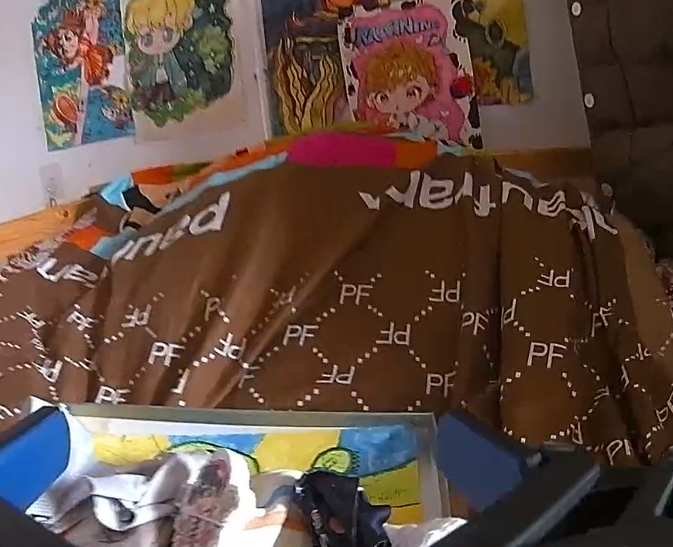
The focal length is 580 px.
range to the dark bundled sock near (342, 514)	11.6 in
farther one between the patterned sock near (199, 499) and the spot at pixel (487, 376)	the spot at pixel (487, 376)
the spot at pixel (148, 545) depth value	11.3 in
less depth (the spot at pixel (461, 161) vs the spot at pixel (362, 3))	the spot at pixel (461, 161)
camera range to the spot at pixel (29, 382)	20.6 in
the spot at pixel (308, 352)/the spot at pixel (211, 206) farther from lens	the spot at pixel (211, 206)
